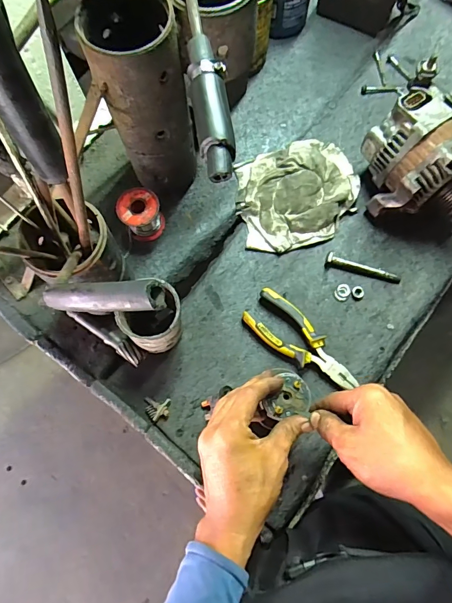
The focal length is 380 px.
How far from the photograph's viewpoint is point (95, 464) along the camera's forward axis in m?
1.225

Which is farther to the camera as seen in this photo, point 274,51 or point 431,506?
point 274,51

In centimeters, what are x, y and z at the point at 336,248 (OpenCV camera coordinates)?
(15.6, -7.5, 54.4)

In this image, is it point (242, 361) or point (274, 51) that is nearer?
point (242, 361)

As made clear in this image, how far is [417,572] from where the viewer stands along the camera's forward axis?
0.296 m

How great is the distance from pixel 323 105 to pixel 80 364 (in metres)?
0.519

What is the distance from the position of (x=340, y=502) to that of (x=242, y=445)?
18.7 cm

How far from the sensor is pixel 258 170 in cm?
55.8

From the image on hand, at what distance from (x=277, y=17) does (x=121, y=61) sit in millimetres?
385

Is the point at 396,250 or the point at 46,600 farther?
the point at 46,600

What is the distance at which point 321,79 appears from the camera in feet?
1.980

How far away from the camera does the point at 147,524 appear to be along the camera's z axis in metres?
1.165

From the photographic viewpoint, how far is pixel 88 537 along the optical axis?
1.188 meters

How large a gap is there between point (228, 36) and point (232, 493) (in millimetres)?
424

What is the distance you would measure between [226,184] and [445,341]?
1196mm

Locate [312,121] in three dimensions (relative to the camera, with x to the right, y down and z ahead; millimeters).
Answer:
(131, -275, 585)

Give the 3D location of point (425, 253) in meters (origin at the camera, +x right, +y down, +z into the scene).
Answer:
(0.278, -0.066, 0.539)

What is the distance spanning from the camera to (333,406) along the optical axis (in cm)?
38.1

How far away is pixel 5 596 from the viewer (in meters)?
1.171

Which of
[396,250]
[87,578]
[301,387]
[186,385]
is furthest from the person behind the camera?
[87,578]

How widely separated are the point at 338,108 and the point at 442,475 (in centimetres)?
52.3

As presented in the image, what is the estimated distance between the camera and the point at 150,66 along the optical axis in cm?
34.8

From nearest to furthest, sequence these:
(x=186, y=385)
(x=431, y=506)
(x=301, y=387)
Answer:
(x=431, y=506)
(x=301, y=387)
(x=186, y=385)
